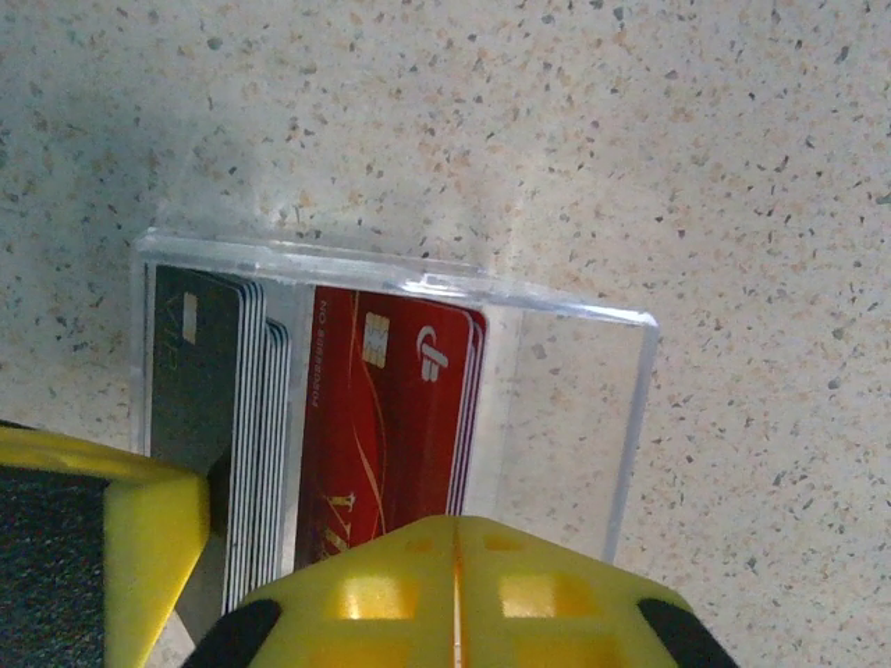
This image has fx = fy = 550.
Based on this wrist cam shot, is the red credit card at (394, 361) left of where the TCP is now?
Yes
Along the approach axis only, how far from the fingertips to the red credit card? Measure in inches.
1.2
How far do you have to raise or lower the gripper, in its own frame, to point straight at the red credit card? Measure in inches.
0.8 up
